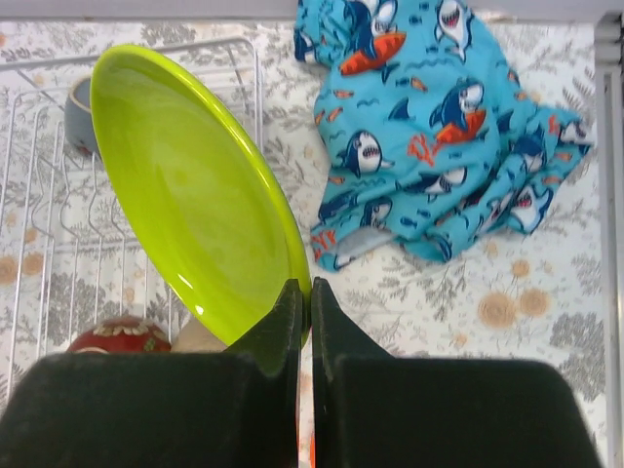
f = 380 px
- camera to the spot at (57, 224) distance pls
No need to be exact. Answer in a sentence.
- The camera sees the spot at (57, 224) at a depth of 50 centimeters.
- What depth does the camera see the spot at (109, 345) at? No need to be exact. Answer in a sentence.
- The spot at (109, 345) is at a depth of 38 centimeters.
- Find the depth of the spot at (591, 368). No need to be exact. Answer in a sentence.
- Looking through the camera, the spot at (591, 368) is about 40 centimeters away.
